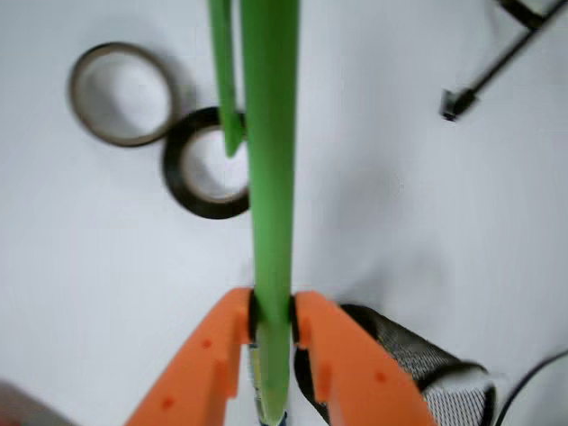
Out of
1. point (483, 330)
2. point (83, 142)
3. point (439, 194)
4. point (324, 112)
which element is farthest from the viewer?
point (483, 330)

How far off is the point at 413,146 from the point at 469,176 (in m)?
0.081

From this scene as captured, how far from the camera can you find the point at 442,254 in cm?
29.5

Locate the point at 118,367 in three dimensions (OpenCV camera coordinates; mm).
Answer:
(-98, 92, 183)

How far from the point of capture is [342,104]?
22.5cm

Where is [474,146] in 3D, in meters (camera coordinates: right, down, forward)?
(0.182, -0.064, 0.290)

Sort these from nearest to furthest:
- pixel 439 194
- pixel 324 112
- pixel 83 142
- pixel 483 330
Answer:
1. pixel 83 142
2. pixel 324 112
3. pixel 439 194
4. pixel 483 330

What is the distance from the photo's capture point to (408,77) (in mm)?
245

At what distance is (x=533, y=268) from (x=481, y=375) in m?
0.291

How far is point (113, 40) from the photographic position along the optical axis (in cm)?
16.3

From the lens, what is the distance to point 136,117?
17.1cm

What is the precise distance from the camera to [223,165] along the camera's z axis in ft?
0.628

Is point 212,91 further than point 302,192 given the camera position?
No

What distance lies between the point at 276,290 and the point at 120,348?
0.468ft

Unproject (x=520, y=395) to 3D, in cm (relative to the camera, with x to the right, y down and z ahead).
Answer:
(31.9, 24.7, 39.5)

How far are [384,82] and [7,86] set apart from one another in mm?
230

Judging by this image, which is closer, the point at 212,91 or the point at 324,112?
the point at 212,91

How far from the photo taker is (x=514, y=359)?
379mm

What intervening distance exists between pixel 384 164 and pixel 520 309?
0.945 ft

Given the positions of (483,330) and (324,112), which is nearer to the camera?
(324,112)

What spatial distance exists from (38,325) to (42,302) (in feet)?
0.043

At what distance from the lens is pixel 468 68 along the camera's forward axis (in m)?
0.270

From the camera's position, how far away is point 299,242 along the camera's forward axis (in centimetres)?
22.6
